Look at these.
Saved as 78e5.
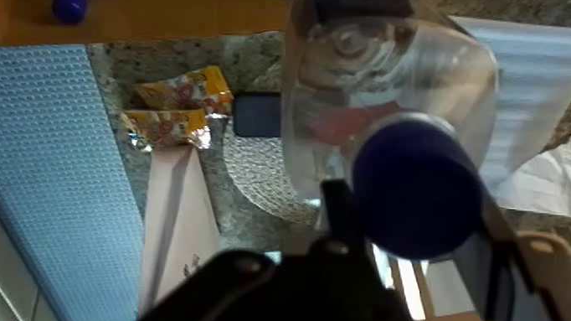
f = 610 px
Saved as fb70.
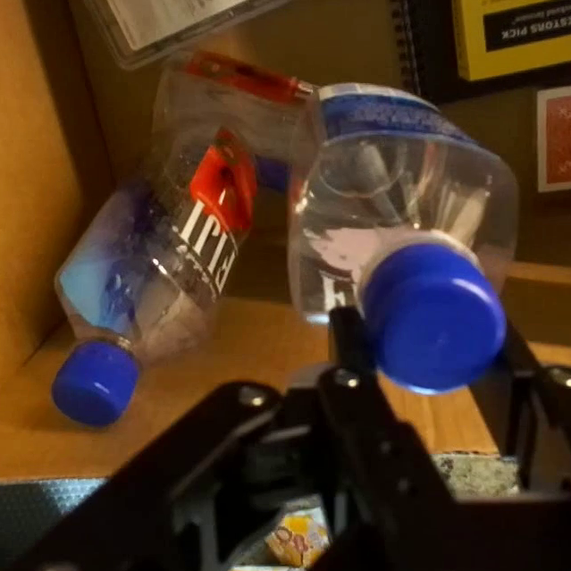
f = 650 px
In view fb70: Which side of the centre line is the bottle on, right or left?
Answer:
left
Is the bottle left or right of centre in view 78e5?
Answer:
right
